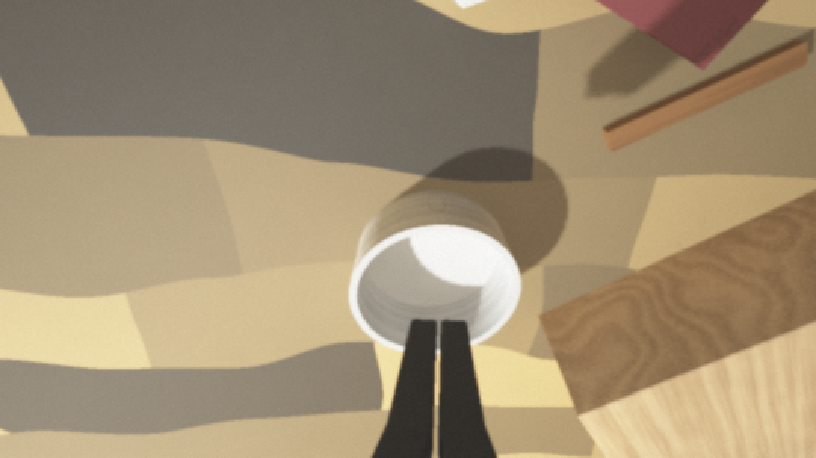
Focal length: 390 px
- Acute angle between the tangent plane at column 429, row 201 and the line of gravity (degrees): 2°
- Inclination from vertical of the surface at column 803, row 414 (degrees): 90°
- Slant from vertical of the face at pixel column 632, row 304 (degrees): 0°
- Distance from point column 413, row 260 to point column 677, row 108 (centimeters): 12.3 cm
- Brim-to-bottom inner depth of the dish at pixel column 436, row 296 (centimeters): 2.5 cm
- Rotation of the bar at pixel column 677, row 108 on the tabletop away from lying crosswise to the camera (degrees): 28°
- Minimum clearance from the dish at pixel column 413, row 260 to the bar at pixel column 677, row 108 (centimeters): 5.5 cm
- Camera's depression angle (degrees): 56°
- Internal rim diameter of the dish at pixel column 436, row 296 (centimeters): 6.2 cm
